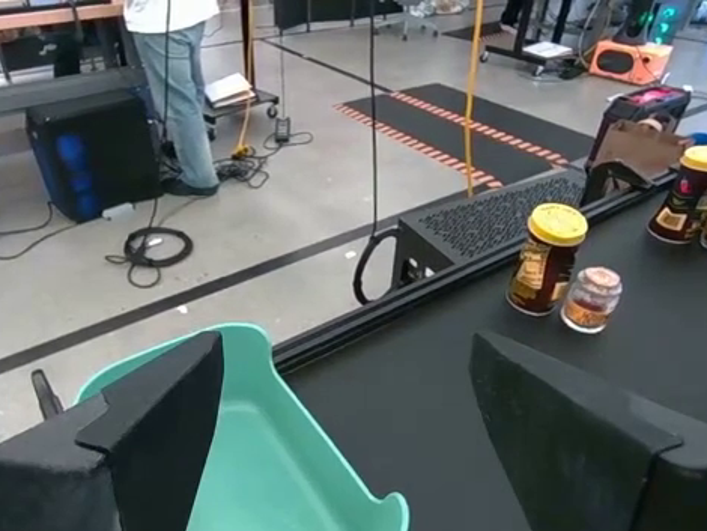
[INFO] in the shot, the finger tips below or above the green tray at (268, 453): above
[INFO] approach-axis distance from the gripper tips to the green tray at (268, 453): 212 millimeters
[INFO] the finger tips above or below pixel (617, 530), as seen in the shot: above
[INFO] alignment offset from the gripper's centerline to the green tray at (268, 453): left: 36 millimeters; down: 203 millimeters
